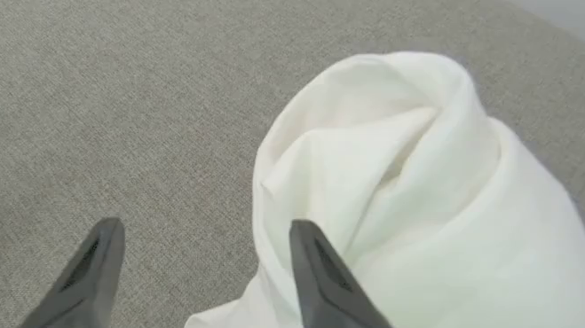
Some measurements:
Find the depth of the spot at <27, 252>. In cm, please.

About 18.6 cm from the camera.

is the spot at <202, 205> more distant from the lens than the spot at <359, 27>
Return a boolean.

False

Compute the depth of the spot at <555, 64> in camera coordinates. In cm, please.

Roughly 31.1 cm from the viewpoint.

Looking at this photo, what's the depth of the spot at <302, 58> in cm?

The depth is 26.8 cm.

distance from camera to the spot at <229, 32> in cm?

I'd estimate 27.6 cm.

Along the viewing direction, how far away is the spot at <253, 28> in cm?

The spot at <253, 28> sits about 28.1 cm away.

